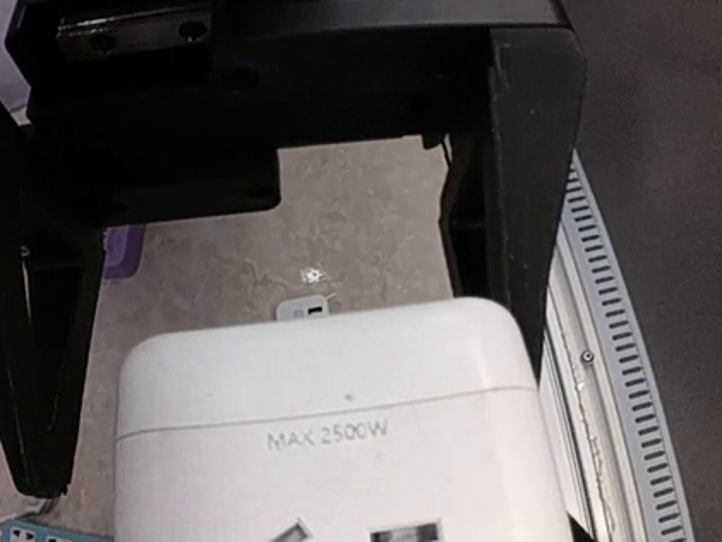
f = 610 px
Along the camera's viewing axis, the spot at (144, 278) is 633 mm out.
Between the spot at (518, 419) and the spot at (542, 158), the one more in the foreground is the spot at (518, 419).
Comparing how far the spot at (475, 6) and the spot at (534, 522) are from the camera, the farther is the spot at (475, 6).
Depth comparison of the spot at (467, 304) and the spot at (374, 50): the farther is the spot at (374, 50).
